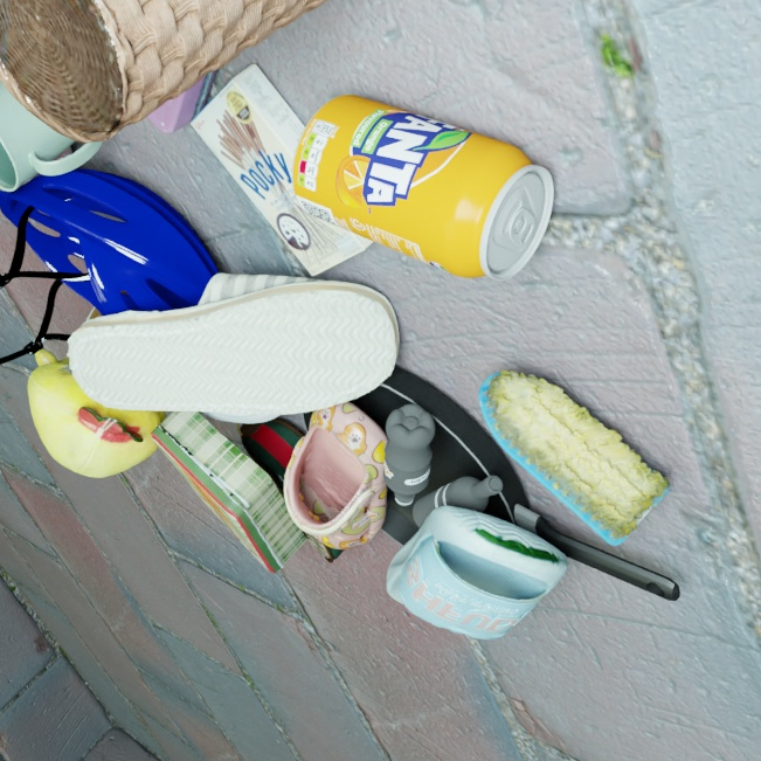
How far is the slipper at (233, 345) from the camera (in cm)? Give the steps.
Edge pixels: (68, 339), (400, 349)
Actual size across the view ~ 26.4 cm
Size in pixels = sqrt((400 - 68)**2 + (349 - 339)**2) = 332 px
Focal length ~ 1070 px
Distance = focal length * actual size / size in pixels = 1070 * 26.4 / 332 = 85.1 cm
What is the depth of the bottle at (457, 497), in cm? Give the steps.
Edge pixels: (411, 509), (503, 485)
Actual size across the view ~ 7.1 cm
Size in pixels = sqrt((503 - 411)**2 + (509 - 485)**2) = 95 px
Distance = focal length * actual size / size in pixels = 1070 * 7.1 / 95 = 80.0 cm
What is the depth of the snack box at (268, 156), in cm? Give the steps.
Edge pixels: (222, 88), (353, 256)
Actual size across the view ~ 15.4 cm
Size in pixels = sqrt((353 - 222)**2 + (256 - 88)**2) = 213 px
Distance = focal length * actual size / size in pixels = 1070 * 15.4 / 213 = 77.4 cm
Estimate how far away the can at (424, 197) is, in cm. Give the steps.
Edge pixels: (299, 142), (544, 231)
Actual size across the view ~ 15.5 cm
Size in pixels = sqrt((544 - 299)**2 + (231 - 142)**2) = 261 px
Distance = focal length * actual size / size in pixels = 1070 * 15.5 / 261 = 63.5 cm
